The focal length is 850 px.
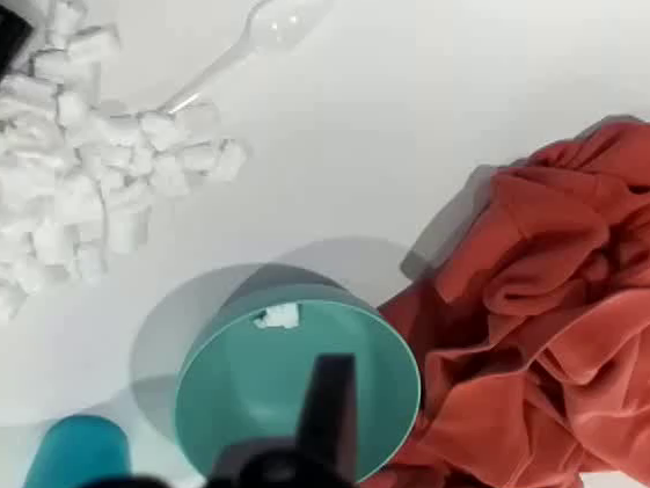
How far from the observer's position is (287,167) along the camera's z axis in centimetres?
58.4

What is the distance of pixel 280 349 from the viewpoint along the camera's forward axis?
0.65 metres

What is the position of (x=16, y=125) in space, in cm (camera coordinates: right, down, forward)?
(-17.8, -6.8, 52.6)

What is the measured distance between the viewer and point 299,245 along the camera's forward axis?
0.62 m

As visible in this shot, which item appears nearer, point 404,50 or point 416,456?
point 404,50

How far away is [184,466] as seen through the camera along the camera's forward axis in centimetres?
68.8

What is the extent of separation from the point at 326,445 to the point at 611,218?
1.721 feet

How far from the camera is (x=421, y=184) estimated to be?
61.0cm

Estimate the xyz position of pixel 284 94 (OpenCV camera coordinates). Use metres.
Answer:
(-0.024, -0.095, 0.558)

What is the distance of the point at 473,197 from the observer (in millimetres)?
624

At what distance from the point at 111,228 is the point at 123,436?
0.18 metres

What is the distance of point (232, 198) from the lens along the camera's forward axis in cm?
58.9

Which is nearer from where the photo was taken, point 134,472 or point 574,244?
point 574,244

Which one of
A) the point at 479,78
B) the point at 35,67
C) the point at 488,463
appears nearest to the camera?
the point at 35,67

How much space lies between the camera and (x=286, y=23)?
53.7 centimetres

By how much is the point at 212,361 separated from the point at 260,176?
0.14 metres

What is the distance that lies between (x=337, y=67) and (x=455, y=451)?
305 mm
